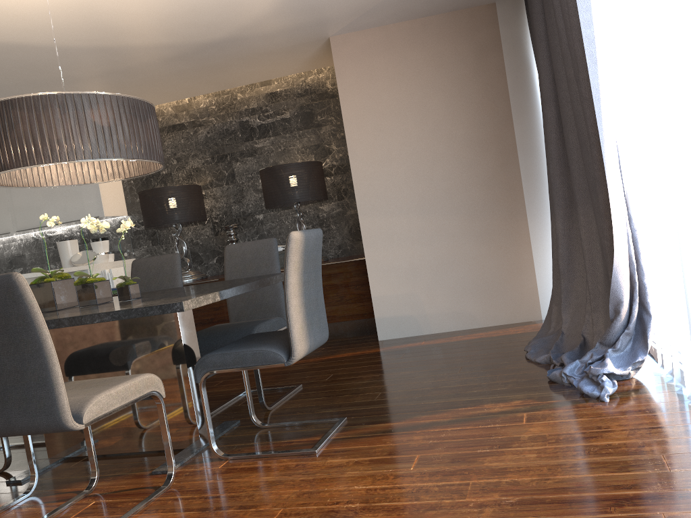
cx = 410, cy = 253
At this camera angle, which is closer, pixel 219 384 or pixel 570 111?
pixel 570 111

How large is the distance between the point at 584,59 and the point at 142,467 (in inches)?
110

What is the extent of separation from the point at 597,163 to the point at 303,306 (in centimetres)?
154

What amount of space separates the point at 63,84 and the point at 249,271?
1434 millimetres

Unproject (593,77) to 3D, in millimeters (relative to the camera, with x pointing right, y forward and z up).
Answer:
(820, 2660, 789)

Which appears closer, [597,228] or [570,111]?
[597,228]

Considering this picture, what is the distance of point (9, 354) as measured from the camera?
1.99 meters

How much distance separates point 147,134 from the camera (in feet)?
9.43

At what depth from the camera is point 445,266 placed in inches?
188

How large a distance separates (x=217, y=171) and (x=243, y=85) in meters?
0.94

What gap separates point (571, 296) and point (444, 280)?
4.46ft

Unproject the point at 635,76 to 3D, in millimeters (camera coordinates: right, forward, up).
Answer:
(995, 2627, 782)

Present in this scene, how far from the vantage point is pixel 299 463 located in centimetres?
248

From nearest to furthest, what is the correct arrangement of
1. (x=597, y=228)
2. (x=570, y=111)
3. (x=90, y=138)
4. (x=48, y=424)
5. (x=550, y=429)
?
1. (x=48, y=424)
2. (x=550, y=429)
3. (x=90, y=138)
4. (x=597, y=228)
5. (x=570, y=111)

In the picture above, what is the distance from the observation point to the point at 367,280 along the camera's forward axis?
16.9 feet

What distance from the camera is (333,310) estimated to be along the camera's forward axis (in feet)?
17.2

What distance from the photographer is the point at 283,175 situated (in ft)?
17.5

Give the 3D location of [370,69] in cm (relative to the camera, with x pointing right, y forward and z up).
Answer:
(-32, 476, 147)

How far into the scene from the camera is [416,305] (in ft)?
15.9

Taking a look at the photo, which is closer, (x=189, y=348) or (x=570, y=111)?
(x=189, y=348)

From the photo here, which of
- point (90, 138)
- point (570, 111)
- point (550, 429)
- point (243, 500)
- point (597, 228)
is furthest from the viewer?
point (570, 111)

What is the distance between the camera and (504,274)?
15.5 feet

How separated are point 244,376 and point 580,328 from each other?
1926 mm
